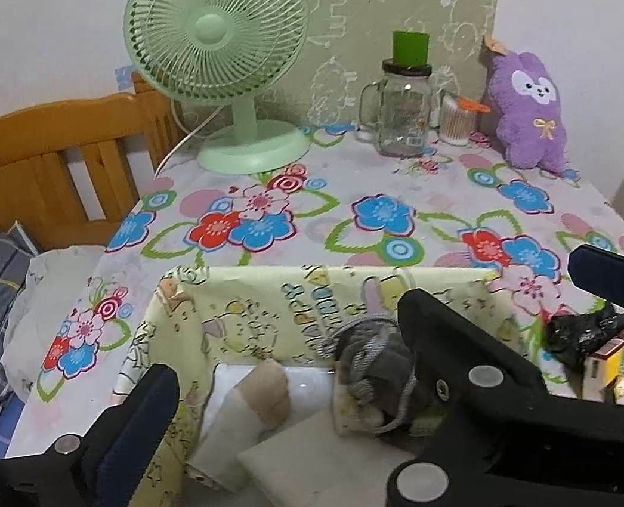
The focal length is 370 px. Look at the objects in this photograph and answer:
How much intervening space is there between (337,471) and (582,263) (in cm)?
15.2

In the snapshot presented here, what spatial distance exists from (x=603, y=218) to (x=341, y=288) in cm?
45.4

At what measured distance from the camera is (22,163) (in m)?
0.619

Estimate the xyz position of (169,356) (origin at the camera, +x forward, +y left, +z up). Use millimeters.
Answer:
(185, 79, -56)

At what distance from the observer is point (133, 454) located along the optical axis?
0.074m

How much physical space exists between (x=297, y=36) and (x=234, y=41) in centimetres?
7.3

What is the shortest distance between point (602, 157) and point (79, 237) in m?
1.239

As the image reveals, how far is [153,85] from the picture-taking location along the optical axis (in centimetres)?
38.8

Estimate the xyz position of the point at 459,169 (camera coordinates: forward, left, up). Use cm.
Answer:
(49.2, -21.2, 12.2)

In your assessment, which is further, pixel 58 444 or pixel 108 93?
pixel 108 93

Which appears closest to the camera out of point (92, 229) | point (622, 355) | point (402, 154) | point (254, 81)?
point (622, 355)

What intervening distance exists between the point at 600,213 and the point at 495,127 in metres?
0.243

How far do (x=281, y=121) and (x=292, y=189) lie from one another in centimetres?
19.0

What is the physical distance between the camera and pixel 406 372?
172 millimetres

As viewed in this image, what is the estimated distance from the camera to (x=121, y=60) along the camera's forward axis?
532 mm

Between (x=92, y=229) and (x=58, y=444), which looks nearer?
(x=58, y=444)

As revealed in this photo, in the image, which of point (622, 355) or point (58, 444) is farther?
point (622, 355)

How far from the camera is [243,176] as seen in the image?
48.9cm

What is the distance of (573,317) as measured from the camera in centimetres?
24.9

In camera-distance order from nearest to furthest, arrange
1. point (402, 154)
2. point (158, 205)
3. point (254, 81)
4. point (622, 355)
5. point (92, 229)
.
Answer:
1. point (622, 355)
2. point (254, 81)
3. point (158, 205)
4. point (402, 154)
5. point (92, 229)

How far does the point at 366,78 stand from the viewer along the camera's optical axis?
57.6 centimetres

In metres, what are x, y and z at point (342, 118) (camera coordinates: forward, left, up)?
(0.625, -0.053, 0.242)

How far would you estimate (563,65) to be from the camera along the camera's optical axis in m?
0.513
